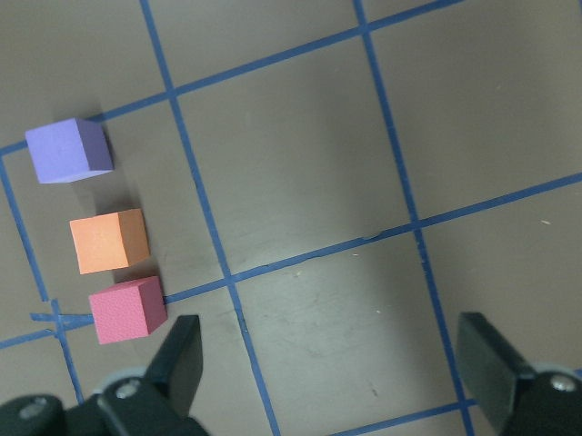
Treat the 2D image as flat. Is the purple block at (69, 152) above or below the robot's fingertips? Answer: Above.
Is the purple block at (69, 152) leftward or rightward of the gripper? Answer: Left.
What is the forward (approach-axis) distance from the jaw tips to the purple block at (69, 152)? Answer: 12.6 inches.
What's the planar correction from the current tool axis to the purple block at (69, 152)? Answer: Left 10.7 inches and up 1.8 inches.
